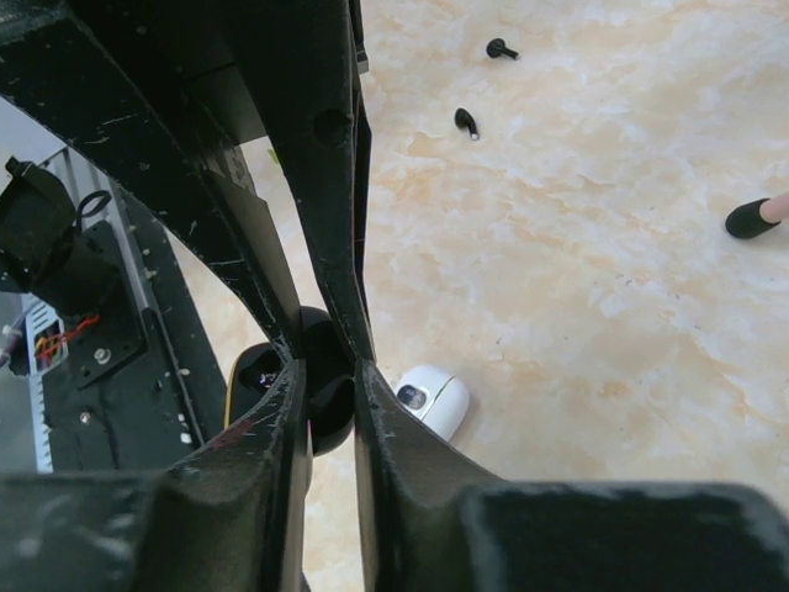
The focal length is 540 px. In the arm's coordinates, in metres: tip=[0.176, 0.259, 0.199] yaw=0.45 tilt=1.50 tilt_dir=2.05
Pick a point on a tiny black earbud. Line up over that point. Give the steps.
Tiny black earbud: at (465, 122)
Where the gripper would land: (453, 526)
Offset right in the image ≈ 0.049 m
Offset up in the image ≈ 0.317 m
Image right, in the arm's axes = (cos(yaw), sin(yaw)) = (cos(0.45), sin(0.45)) = (0.900, 0.435)
Image up, in the arm's axes = (-sin(yaw), cos(yaw)) = (-0.435, 0.900)
Move = offset right × image right + offset up × image up = 0.049 × (0.900, 0.435) + 0.317 × (-0.435, 0.900) = (-0.094, 0.307) m
Target = tip + move = (0.176, 0.259) + (-0.094, 0.307) = (0.082, 0.566) m
Length of the move = √((-0.094)² + 0.307²) = 0.321 m
Lined up before moving (within 0.02 m)? 0.321 ≥ 0.02, so no
